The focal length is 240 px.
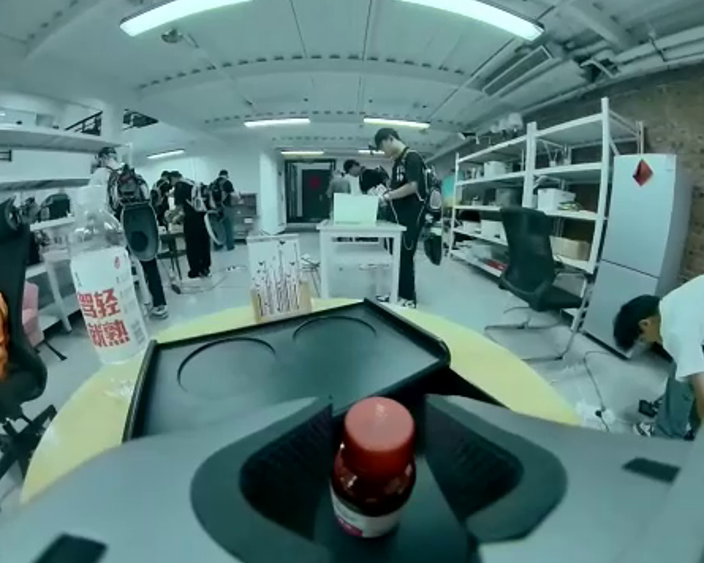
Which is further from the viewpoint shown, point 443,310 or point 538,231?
point 443,310

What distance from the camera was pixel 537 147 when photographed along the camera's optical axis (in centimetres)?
218.7

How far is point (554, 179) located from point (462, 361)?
314.8 centimetres

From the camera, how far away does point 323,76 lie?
288.9 centimetres

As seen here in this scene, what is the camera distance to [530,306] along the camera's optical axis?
1.23 metres

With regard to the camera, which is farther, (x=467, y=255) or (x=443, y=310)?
(x=467, y=255)

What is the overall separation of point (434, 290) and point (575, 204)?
5.754 feet

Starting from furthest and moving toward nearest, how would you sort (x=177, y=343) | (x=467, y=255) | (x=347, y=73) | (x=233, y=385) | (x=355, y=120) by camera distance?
1. (x=355, y=120)
2. (x=467, y=255)
3. (x=347, y=73)
4. (x=177, y=343)
5. (x=233, y=385)

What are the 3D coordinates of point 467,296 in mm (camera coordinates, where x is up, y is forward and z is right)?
(-173, 2510, 1309)

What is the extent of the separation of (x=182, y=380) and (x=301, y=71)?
3.70 meters

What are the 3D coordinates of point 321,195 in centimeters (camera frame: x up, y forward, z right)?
(189.7, 512.0, -68.5)

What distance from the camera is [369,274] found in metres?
3.33

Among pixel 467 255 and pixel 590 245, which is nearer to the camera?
pixel 590 245

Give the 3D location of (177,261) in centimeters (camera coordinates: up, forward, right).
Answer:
(27.1, 300.1, -242.1)

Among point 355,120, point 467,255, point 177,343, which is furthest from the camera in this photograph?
point 355,120

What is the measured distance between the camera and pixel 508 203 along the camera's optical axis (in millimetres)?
2638

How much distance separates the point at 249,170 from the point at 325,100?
2.25 m

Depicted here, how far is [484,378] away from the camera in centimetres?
25.0

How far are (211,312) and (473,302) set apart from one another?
2658 millimetres

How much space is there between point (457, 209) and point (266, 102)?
13.423 ft

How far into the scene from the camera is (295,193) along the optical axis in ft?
16.67

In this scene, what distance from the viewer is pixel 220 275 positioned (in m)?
3.19

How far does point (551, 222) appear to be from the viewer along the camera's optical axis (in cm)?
236.0
